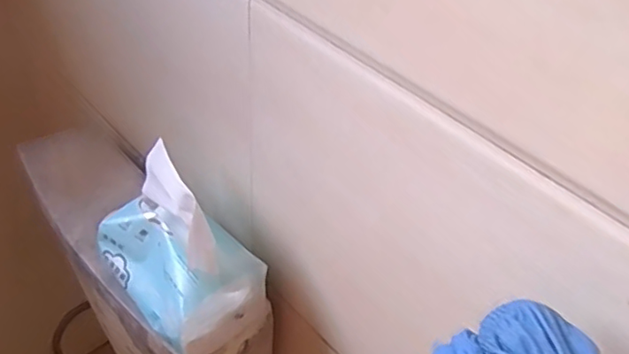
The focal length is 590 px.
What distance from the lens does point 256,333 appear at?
0.540 metres

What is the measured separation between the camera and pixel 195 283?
1.510ft

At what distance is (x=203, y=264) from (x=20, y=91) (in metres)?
0.753

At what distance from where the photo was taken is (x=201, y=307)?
1.500 ft

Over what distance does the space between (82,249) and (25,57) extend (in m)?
0.533

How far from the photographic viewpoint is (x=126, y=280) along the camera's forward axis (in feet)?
1.660

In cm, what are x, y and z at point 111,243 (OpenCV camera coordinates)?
(-18.2, 6.1, 51.3)

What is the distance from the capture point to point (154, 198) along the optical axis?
1.723ft

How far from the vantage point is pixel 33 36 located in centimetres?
93.2

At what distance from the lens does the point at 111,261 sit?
516 mm

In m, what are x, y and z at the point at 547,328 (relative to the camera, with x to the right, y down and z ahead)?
(0.097, 0.064, 0.249)

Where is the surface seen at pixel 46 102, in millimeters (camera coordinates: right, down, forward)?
(-498, -136, 1069)

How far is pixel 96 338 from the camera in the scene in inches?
39.59

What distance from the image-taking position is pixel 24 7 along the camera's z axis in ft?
2.894

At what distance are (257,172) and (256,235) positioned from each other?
72 millimetres
